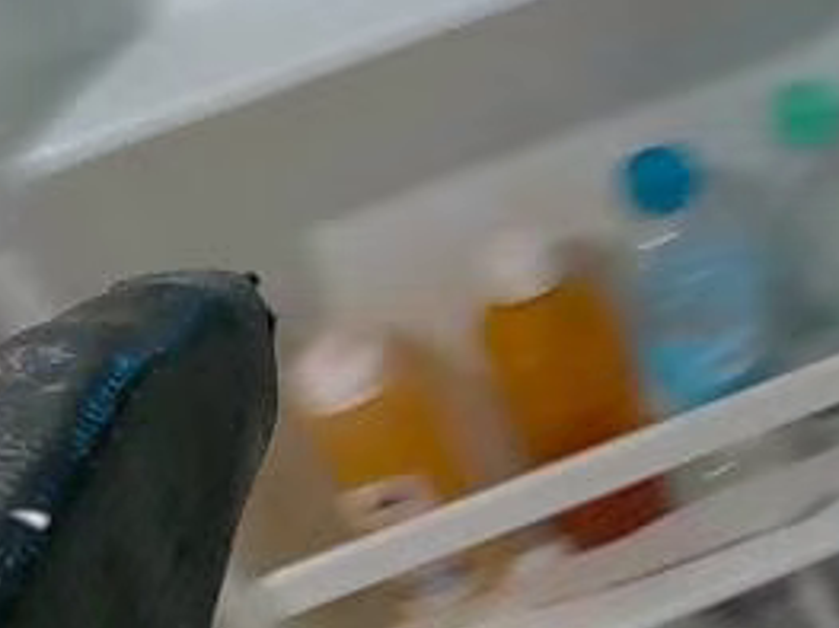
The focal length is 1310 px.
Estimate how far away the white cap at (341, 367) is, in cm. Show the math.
True span ≈ 3.4 cm
Endpoints: (341, 329), (341, 412)
Span in the image = 412 − 329 = 83 px
Depth = focal length × true span ÷ span in the image = 1310 × 3.4 ÷ 83 = 53.7 cm
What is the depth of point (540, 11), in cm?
47.2
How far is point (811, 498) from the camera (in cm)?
60.1
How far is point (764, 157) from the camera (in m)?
0.531
